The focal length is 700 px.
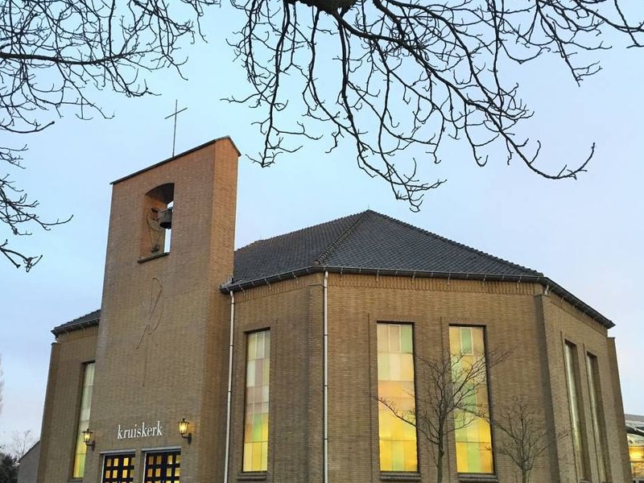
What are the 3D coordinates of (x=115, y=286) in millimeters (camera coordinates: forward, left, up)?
(25213, 7512, -1626)

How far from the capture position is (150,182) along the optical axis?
84.0 ft

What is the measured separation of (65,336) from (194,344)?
948 centimetres

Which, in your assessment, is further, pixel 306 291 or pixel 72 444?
pixel 72 444

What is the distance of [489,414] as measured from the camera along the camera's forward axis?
1997 centimetres

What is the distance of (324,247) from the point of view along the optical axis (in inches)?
932

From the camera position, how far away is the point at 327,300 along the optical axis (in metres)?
20.3

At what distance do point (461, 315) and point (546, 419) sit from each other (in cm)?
370

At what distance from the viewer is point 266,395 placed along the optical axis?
20965 mm

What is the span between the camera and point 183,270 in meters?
23.1

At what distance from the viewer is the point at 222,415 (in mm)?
21447

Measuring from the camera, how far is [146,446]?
71.8ft

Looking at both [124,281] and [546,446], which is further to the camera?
[124,281]

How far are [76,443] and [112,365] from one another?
4281 millimetres

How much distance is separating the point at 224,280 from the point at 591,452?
1281 centimetres

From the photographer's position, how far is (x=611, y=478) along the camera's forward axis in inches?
917

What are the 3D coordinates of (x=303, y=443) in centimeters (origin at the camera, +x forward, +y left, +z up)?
(1925, 50, -556)

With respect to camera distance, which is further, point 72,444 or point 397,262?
point 72,444

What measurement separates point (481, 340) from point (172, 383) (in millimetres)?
9650

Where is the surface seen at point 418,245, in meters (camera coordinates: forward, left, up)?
(24.03, -3.29, -0.13)

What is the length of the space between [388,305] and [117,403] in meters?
9.88
